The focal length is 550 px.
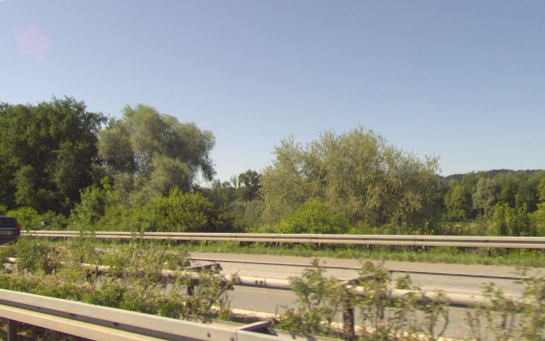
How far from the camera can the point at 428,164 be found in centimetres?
3374

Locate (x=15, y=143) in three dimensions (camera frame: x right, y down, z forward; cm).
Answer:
(-2650, -266, 5641)

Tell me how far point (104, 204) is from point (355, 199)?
18.1 m

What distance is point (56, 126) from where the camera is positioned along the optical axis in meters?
57.2

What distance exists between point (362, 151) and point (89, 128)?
126 ft

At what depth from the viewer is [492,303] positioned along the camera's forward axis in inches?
145

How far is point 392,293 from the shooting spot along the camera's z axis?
157 inches

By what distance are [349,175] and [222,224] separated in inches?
375

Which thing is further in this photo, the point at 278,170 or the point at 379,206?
the point at 278,170

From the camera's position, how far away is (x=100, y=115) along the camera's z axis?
207ft

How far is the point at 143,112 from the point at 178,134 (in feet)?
16.3

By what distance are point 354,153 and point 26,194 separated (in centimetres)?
3455

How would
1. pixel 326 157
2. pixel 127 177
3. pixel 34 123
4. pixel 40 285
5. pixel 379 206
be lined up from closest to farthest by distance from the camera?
pixel 40 285 → pixel 379 206 → pixel 326 157 → pixel 127 177 → pixel 34 123

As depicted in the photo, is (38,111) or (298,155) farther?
(38,111)

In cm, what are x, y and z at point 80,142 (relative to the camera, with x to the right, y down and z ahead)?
(-1990, -278, 5676)

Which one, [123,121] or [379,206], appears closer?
[379,206]

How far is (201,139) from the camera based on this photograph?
6483cm

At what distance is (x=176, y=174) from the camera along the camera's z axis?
51.5 meters

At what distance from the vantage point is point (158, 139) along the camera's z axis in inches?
2237

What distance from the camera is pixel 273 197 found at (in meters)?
40.8

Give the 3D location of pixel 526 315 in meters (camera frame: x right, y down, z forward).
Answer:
(1.81, 1.01, 3.87)

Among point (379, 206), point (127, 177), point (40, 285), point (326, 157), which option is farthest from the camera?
point (127, 177)

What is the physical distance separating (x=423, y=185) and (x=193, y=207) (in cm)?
1389
